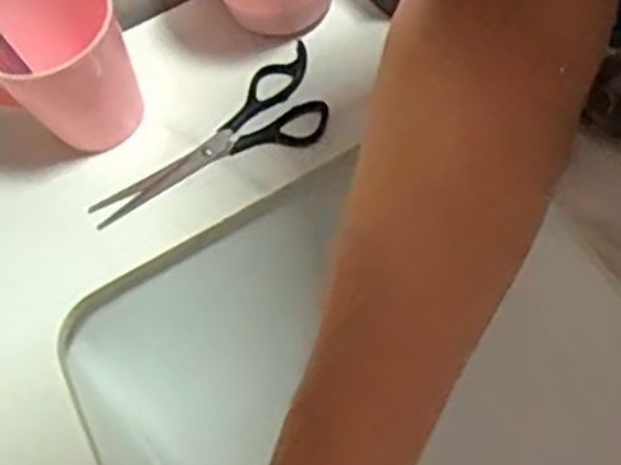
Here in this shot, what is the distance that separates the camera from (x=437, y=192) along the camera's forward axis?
365 mm

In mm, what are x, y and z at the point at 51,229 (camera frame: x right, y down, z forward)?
(-165, -5, 576)

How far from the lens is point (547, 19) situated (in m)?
0.339

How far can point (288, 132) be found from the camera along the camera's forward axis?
0.586 metres

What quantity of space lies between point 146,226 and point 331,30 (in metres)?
0.189

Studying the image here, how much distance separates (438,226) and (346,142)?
0.732 feet

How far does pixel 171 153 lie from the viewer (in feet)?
1.924

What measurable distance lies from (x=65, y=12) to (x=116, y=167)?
0.109 meters

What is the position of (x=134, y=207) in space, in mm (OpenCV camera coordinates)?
(-114, -18, 580)

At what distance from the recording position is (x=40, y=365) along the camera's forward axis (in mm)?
549

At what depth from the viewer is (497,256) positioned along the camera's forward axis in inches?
14.83

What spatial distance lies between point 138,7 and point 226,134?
5.21 inches

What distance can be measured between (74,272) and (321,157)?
6.72 inches

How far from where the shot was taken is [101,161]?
595 mm

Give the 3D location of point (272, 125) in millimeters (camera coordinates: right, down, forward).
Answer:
(-25, -74, 588)

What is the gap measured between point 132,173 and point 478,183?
29.2 cm

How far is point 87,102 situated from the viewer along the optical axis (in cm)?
58.5

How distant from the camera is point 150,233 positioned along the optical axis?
570mm
